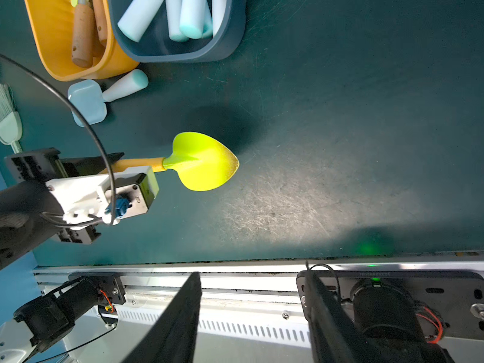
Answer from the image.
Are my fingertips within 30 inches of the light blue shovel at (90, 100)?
yes
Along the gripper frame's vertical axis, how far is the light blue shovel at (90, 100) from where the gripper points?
1.2 inches up
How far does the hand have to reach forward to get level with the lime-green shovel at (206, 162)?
5.9 inches
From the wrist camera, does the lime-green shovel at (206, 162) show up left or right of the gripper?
left
